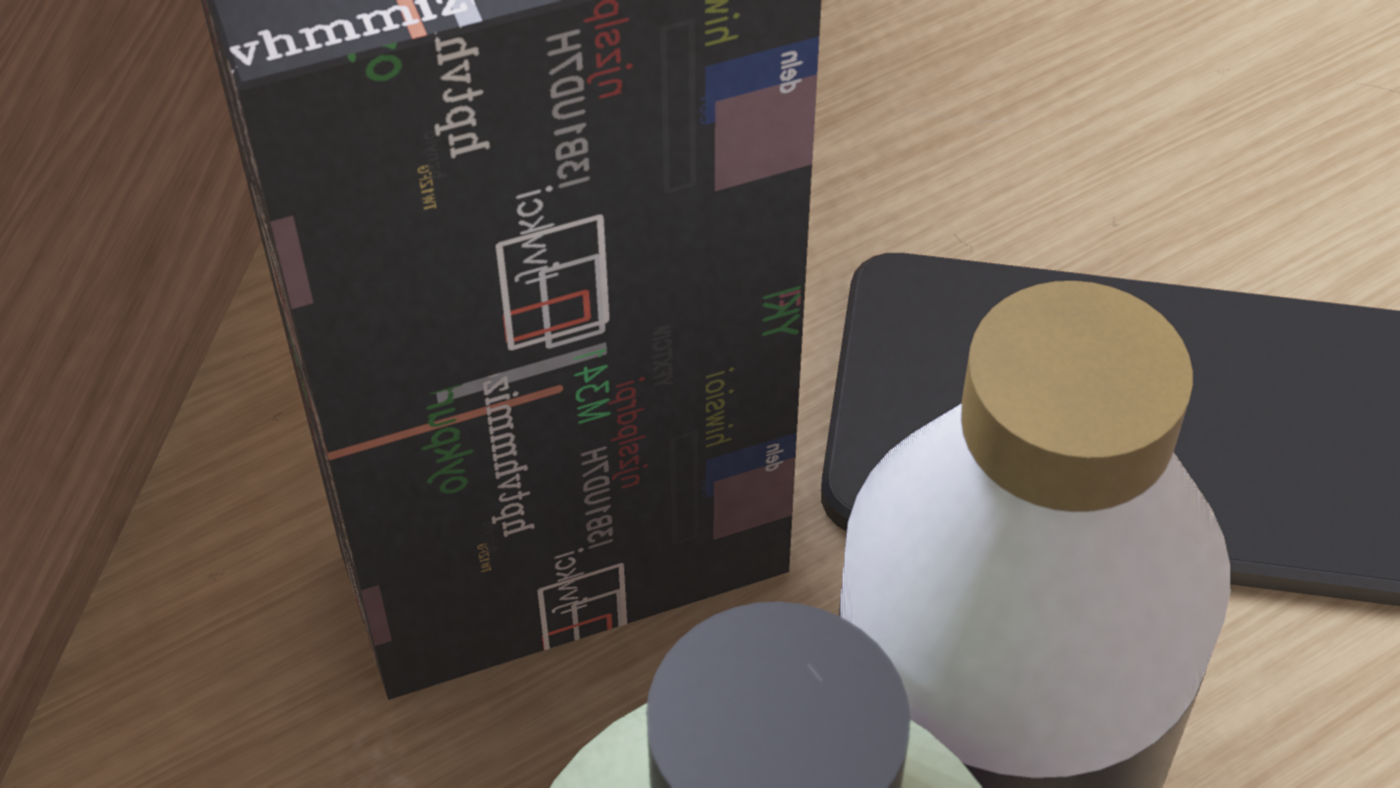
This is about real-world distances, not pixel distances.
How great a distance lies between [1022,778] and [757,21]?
12.1 centimetres

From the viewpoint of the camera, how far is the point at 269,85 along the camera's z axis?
300 millimetres

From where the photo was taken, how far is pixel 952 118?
536 millimetres

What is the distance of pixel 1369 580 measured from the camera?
1.465 feet

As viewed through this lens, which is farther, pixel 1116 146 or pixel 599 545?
pixel 1116 146

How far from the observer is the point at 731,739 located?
0.243 m

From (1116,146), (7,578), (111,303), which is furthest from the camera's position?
(1116,146)

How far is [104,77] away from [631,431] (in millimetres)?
202

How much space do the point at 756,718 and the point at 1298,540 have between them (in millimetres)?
239

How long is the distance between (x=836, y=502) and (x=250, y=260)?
0.154 m

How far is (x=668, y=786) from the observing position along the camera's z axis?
0.241 metres

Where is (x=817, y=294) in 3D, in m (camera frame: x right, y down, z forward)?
(0.027, -0.023, 0.503)

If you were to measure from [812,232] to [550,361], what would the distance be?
156 millimetres

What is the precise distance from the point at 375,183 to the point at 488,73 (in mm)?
25

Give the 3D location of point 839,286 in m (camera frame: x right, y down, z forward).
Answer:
(0.033, -0.025, 0.504)

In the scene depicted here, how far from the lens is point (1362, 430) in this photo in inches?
18.46

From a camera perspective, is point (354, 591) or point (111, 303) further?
point (111, 303)

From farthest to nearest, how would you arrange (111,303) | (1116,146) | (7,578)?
(1116,146) → (111,303) → (7,578)

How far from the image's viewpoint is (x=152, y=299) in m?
0.482

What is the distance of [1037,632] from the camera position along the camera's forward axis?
0.306 meters

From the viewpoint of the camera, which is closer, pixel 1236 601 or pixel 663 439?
pixel 663 439

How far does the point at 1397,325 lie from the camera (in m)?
0.486

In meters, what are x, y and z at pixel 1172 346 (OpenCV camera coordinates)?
(0.064, -0.006, 0.293)
